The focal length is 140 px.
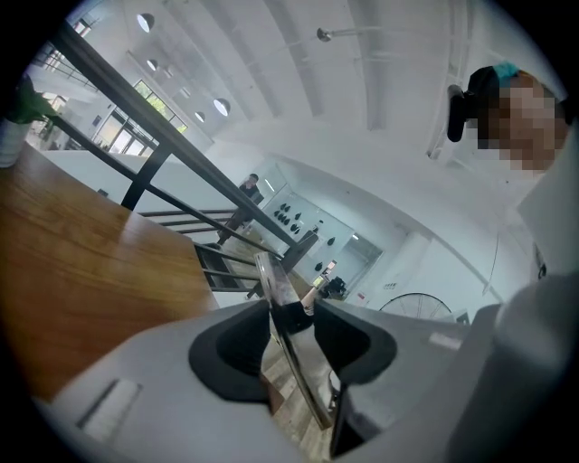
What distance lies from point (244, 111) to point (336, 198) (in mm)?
4201

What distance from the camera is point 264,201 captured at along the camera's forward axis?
394.9cm

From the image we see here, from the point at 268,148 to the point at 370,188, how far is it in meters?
2.353

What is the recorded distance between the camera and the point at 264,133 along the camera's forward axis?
3164 millimetres

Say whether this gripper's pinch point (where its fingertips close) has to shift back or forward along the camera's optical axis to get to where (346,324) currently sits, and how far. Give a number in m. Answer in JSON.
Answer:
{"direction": "back", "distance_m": 0.048}

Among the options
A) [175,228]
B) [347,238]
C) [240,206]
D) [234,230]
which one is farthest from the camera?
[347,238]

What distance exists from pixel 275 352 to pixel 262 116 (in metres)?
5.548

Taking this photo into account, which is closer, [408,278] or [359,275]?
[408,278]

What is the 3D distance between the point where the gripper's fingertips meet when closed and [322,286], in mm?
4589

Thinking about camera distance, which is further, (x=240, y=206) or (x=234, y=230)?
(x=234, y=230)

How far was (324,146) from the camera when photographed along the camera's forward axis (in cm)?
219.3

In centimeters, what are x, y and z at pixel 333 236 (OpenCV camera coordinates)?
(110.3, 7.2, 347.0)

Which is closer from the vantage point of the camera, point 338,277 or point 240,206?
point 240,206

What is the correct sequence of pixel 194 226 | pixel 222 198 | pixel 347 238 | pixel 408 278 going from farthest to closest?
pixel 347 238, pixel 222 198, pixel 194 226, pixel 408 278

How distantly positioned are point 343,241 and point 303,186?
2127 millimetres

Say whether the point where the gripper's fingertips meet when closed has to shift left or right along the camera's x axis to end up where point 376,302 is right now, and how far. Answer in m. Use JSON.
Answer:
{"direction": "right", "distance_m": 1.221}

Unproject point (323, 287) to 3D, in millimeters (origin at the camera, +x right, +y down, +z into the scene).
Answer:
(1055, 1740, 4223)

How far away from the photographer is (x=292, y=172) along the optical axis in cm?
391.7

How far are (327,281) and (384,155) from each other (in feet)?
12.403

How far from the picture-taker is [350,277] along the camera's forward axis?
4.059 metres

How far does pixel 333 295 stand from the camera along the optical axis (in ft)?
13.141

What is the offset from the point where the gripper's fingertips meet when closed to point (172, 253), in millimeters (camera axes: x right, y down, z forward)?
(-353, 5, 214)

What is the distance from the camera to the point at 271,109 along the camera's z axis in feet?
10.089

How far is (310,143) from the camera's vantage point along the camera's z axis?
234.9 cm

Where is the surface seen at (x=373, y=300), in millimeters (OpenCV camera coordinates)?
(1322, 1080, 1883)

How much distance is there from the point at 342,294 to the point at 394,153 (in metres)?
3.926

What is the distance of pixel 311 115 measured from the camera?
2.670 meters
